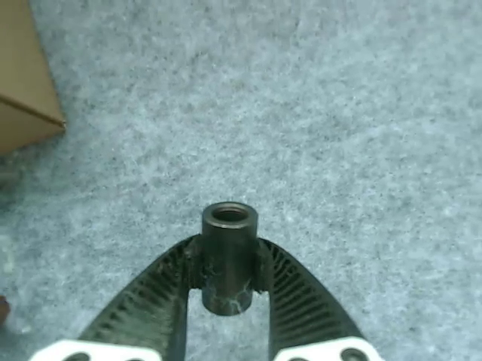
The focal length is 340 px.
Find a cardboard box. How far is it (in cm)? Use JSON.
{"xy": [22, 82], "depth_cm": 15.2}
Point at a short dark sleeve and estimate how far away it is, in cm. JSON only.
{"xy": [229, 229], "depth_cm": 10.6}
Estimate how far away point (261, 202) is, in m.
0.164
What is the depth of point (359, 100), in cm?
16.5
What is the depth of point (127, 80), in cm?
17.7
